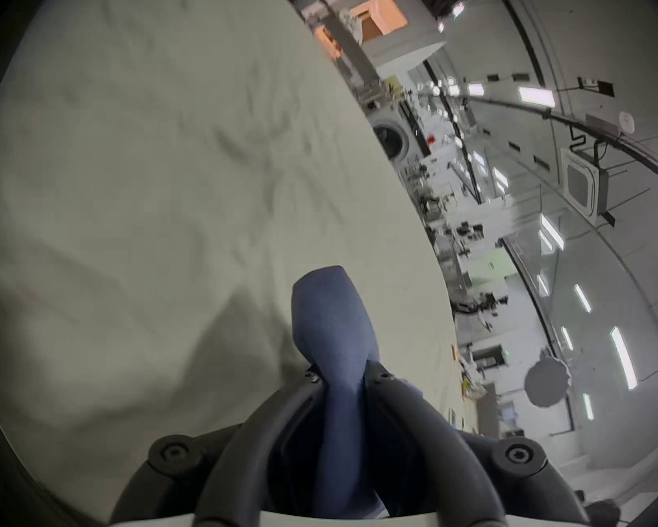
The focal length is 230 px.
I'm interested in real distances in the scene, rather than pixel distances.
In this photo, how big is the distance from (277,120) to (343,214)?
6.02 inches

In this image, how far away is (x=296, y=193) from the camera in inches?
8.93

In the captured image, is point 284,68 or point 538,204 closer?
point 284,68

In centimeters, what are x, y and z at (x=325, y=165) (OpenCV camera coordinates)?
(-0.7, -14.1, 31.0)

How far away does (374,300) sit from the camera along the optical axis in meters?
0.32

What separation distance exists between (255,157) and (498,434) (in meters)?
4.01

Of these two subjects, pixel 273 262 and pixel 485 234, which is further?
pixel 485 234

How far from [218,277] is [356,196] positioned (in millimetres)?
305

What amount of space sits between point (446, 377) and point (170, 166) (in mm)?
798

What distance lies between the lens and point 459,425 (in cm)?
60.2

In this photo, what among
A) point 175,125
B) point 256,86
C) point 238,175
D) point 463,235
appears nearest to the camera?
point 175,125

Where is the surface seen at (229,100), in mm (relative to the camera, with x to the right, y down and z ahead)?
(-97, -151, 166)

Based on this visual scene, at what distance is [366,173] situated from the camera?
0.50 metres

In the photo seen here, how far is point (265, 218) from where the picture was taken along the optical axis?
179mm

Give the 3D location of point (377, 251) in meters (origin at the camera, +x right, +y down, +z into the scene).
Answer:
(0.086, -0.021, 0.392)

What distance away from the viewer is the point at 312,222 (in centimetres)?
24.0

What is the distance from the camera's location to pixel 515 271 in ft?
14.16

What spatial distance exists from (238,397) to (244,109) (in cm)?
24.3

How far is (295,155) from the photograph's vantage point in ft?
0.80

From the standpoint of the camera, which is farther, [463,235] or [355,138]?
[463,235]

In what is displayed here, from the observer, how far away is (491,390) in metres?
2.55

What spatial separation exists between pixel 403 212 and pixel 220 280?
0.74 metres

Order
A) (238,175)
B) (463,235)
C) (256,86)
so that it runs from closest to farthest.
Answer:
1. (238,175)
2. (256,86)
3. (463,235)
